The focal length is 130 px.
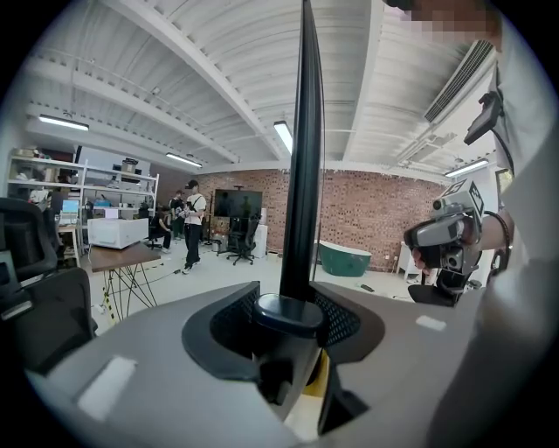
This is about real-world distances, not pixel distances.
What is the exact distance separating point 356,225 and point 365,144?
6.223ft

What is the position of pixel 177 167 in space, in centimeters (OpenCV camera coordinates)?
(-355.2, -173.8, 361.2)

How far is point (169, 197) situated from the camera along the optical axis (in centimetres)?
390.7

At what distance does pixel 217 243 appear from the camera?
3.398 metres

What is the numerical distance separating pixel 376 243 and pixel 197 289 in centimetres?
379.0

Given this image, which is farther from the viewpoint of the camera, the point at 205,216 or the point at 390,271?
the point at 205,216

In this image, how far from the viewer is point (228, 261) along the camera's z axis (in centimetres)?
285.2

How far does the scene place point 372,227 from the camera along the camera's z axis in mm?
2865

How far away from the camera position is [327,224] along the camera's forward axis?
10.506ft

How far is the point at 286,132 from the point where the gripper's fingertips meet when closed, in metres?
2.227

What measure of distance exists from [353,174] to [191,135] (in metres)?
3.893

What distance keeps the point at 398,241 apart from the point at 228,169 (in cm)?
537.2

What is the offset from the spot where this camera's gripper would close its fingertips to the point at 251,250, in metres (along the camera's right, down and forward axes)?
(-0.741, 0.711, 2.957)

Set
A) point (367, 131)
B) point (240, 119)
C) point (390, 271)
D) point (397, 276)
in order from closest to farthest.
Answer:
1. point (367, 131)
2. point (240, 119)
3. point (397, 276)
4. point (390, 271)

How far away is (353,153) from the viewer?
115.85 inches

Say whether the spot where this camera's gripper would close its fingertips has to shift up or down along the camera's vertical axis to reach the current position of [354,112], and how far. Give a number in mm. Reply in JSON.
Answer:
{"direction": "up", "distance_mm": 1680}

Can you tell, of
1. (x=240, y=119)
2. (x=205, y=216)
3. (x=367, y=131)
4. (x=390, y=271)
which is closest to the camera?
(x=367, y=131)

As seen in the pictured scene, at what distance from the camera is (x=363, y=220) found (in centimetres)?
293.2

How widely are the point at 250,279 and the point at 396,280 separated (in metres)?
3.107

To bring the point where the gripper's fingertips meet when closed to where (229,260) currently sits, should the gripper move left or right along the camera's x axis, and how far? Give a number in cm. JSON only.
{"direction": "left", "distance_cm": 125.5}

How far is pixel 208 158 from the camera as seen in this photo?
13.236 feet

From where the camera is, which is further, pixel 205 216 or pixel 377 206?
pixel 205 216

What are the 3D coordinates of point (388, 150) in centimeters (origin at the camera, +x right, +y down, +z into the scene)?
(247.1, -158.9, 239.2)

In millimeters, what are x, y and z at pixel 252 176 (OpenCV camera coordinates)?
(-882, -1265, 3765)

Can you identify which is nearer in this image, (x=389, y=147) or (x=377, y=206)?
(x=389, y=147)

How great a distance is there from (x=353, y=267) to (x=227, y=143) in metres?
4.228

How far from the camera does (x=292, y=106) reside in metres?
1.706
